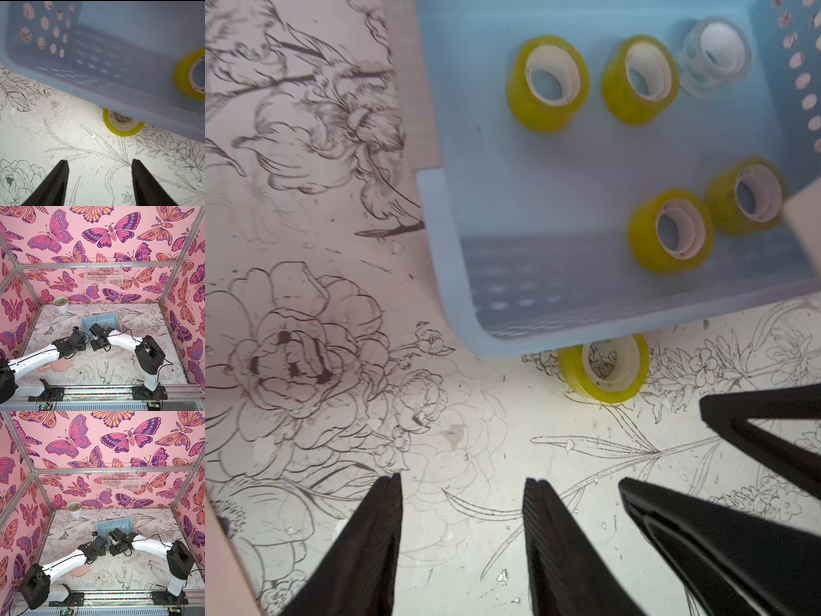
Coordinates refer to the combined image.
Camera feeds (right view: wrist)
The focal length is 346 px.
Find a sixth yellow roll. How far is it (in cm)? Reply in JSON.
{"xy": [601, 393], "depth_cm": 19.0}
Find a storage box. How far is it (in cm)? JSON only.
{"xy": [448, 267], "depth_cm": 11.7}
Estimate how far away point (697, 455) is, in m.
0.213
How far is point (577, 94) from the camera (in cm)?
20.8
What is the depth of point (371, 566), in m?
0.069
